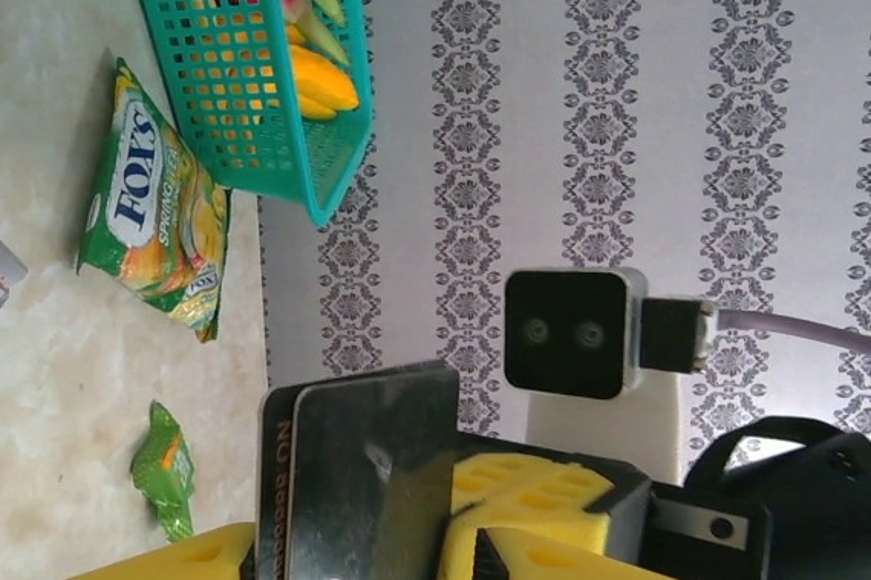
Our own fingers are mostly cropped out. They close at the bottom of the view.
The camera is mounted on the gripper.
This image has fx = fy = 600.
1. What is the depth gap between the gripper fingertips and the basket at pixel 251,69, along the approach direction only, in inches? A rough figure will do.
14 inches
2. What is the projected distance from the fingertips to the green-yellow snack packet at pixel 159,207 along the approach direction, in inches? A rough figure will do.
12 inches
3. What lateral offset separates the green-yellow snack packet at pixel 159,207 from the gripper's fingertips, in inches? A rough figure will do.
left by 5 inches
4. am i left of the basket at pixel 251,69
no
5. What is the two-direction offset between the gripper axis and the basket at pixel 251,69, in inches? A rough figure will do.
left by 3 inches; up by 2 inches
